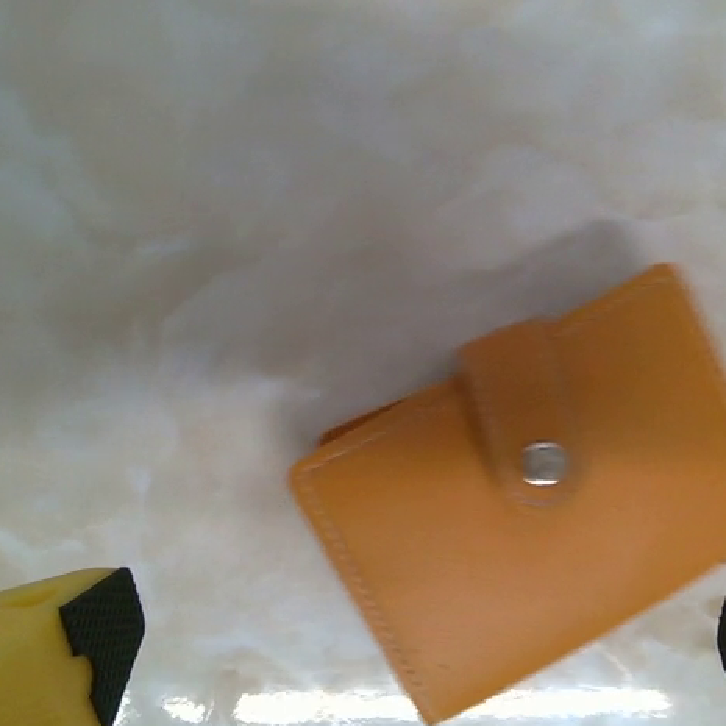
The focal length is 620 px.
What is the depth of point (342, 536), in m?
0.137
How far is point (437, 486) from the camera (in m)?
0.139
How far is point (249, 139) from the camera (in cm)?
14.5
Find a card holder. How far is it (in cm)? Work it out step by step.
Position in the image: (514, 508)
Endpoints: (464, 345), (619, 622)
Apparent size = √((619 − 464)² + (622 − 345)²) = 317 px
Real size ≈ 7.8 cm
Distance = focal length × real size ÷ apparent size = 620 × 7.8 ÷ 317 = 15.3 cm
